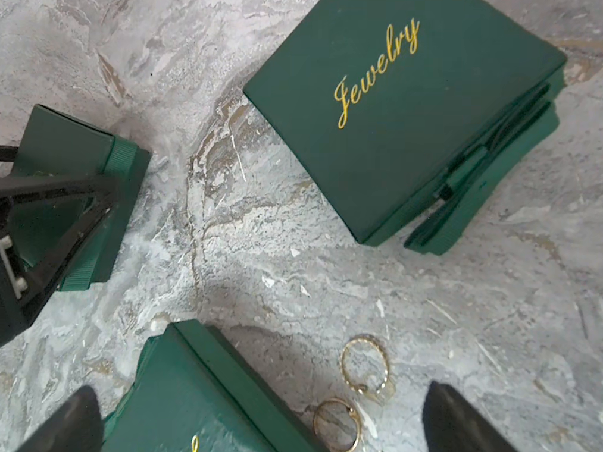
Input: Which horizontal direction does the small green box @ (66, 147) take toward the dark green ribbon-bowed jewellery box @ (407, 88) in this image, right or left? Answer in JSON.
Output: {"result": "right"}
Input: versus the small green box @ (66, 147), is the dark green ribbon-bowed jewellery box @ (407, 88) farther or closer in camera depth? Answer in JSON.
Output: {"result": "closer"}
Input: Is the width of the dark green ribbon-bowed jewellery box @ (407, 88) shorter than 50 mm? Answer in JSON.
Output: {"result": false}
